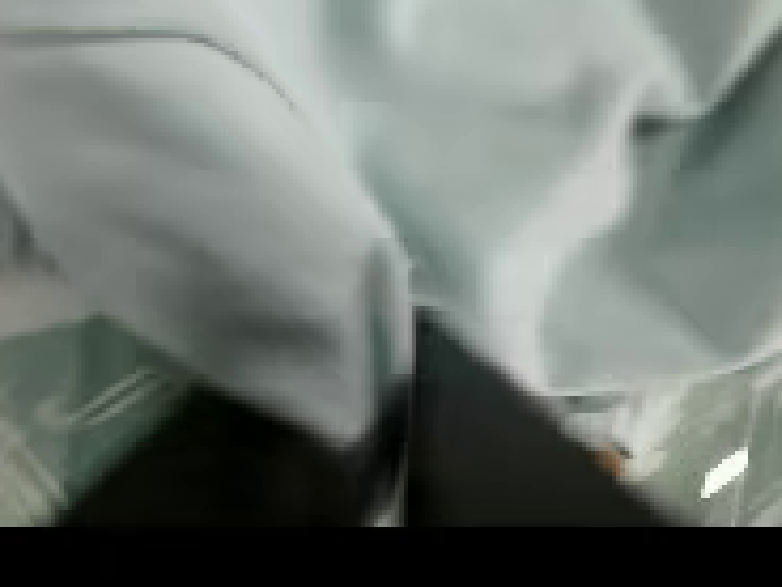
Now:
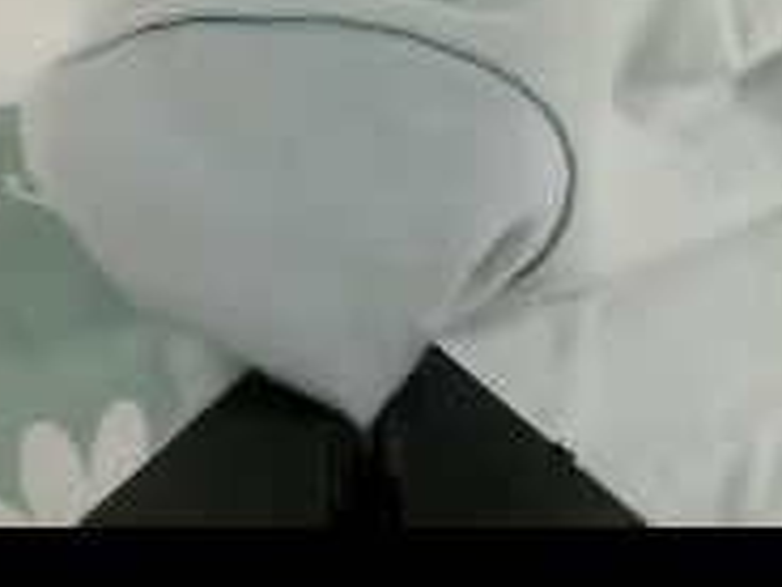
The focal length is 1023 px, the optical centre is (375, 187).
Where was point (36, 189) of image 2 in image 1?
out of view
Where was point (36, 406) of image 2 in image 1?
out of view
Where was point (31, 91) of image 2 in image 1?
out of view
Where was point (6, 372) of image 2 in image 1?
out of view
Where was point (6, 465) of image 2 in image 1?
out of view
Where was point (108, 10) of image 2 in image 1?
out of view
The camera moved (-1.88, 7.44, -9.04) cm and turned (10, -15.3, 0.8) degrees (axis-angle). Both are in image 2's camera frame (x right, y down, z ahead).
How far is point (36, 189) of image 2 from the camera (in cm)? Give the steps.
Match in image 1: out of view, so can't triangulate
Depth ≈ 22.1 cm
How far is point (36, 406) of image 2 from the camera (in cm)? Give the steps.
Match in image 1: out of view, so can't triangulate
Depth ≈ 23.6 cm
